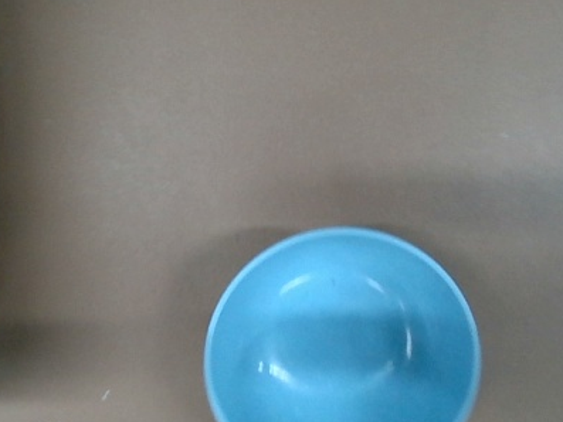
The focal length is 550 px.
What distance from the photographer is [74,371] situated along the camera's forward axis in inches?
12.21

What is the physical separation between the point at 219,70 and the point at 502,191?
6.74 inches

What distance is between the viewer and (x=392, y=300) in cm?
30.0

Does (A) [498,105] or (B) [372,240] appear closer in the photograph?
(B) [372,240]

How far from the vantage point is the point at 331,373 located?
304 millimetres

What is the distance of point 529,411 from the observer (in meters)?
0.320

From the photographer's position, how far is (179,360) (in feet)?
1.024

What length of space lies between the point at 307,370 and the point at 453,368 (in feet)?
0.256

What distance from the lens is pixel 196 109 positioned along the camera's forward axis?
306 mm

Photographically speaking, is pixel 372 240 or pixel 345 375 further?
pixel 345 375

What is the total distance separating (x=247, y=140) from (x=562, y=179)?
0.177 m

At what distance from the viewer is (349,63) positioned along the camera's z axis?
0.308 meters

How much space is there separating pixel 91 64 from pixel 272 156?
112 mm

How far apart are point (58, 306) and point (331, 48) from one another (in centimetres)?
21.1

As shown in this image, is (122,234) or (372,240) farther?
(122,234)

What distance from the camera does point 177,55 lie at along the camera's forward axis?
12.00 inches

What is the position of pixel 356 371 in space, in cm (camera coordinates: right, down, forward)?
(4.2, 9.1, 30.5)

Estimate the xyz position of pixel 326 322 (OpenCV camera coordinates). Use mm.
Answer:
(25, 62, 305)

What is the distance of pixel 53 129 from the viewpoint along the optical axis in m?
0.304

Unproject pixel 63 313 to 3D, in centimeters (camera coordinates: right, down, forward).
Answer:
(-12.6, 5.9, 30.9)

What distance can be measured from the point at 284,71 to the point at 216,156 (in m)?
0.059
